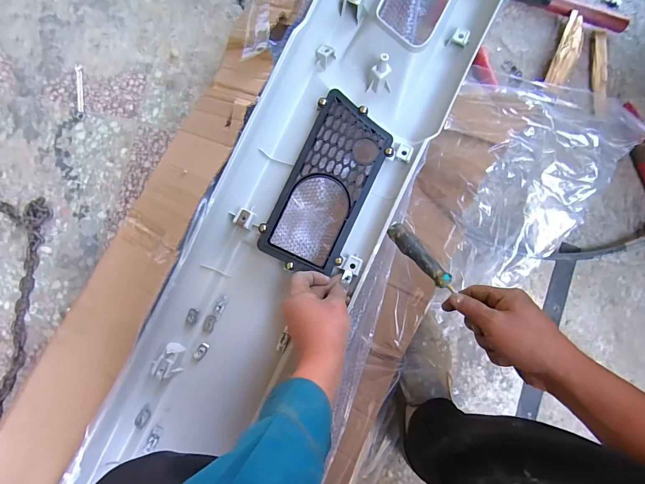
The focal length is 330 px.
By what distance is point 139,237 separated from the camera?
18.76 inches

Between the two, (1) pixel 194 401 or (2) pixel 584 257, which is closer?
(1) pixel 194 401

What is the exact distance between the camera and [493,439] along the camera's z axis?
0.36 meters

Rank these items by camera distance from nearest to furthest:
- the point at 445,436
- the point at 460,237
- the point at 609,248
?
the point at 445,436 → the point at 460,237 → the point at 609,248

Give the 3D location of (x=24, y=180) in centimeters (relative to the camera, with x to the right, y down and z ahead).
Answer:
(-55.5, -11.5, 62.3)

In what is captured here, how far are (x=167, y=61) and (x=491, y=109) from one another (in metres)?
0.61

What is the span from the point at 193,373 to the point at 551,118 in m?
0.67

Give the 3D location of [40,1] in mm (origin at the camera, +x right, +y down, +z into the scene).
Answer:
(-570, -487, 676)

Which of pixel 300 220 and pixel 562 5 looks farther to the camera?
pixel 562 5

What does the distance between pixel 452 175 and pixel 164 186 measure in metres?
0.44

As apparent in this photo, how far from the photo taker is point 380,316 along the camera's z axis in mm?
540

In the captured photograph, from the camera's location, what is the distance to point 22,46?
2.161ft

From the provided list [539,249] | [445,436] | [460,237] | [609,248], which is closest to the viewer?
[445,436]

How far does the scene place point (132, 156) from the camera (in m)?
0.63

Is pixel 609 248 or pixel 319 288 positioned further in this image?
pixel 609 248

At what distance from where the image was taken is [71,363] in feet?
1.53

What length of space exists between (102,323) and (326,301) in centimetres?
31.8

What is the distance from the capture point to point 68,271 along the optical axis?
0.60m

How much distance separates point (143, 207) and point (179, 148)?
99 mm

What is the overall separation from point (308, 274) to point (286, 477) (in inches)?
9.66

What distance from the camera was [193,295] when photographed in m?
0.52

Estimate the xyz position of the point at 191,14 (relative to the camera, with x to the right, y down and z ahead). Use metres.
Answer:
(-0.266, -0.463, 0.680)

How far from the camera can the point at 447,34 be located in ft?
1.81
